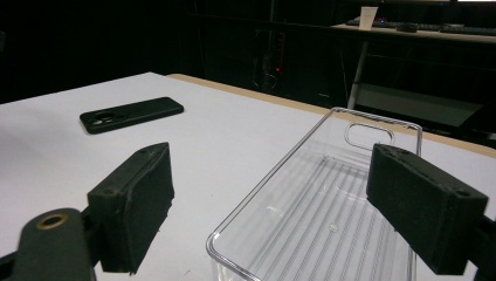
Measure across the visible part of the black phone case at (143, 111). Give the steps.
True size: about 16.2 cm
Opposite edges: (83, 124), (181, 104)
Size in the image = sqrt((181 - 83)^2 + (124 - 104)^2) = 100 px
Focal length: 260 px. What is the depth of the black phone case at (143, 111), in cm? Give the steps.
Distance = focal length * true size / size in the image = 260 * 16.2 / 100 = 42.1 cm
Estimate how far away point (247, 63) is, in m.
1.72
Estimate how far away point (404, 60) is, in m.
1.55
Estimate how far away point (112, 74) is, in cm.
115.9
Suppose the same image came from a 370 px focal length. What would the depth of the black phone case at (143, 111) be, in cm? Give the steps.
Distance = focal length * true size / size in the image = 370 * 16.2 / 100 = 59.9 cm
